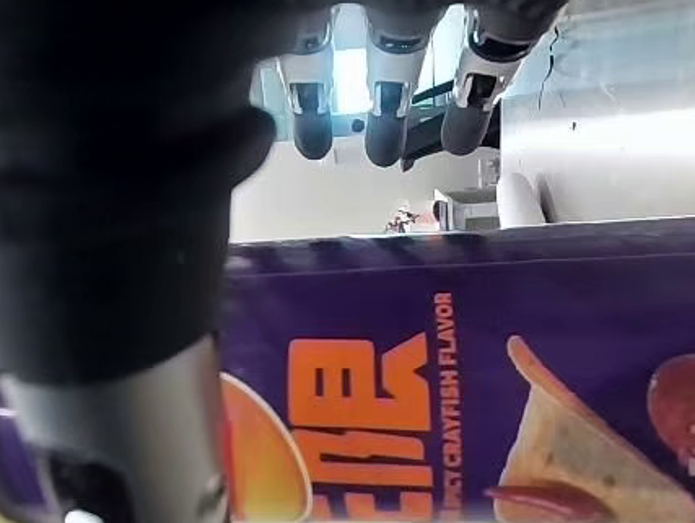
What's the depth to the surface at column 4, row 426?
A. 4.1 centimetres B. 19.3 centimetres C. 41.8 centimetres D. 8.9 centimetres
D
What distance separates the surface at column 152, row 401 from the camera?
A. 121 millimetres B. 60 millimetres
B
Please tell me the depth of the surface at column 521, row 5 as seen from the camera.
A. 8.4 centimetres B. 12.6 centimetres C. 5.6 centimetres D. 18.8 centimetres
A
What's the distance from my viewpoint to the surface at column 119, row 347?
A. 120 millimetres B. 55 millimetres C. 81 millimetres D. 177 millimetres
B
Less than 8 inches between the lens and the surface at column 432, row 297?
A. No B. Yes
B
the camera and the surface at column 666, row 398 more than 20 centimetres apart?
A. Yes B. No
B
